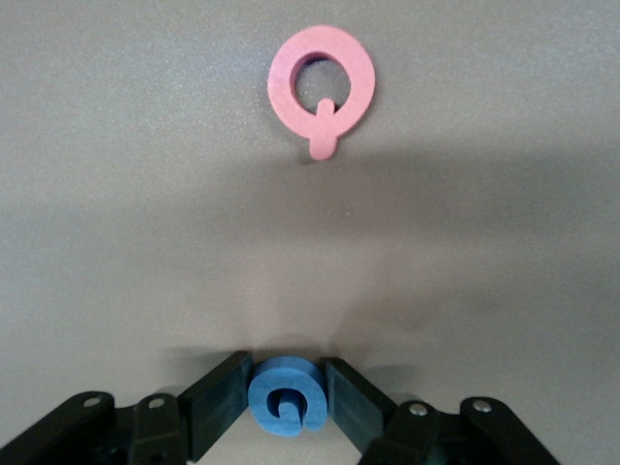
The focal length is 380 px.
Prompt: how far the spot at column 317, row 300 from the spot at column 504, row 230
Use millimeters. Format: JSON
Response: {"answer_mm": 70}

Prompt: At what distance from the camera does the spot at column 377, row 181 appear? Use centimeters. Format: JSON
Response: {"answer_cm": 12.7}

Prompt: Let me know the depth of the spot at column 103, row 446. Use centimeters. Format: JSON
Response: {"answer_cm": 9.8}

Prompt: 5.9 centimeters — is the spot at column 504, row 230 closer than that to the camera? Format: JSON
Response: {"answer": false}

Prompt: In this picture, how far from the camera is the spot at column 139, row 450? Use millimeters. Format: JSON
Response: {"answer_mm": 90}

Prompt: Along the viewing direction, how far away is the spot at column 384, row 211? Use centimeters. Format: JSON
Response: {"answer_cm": 13.0}

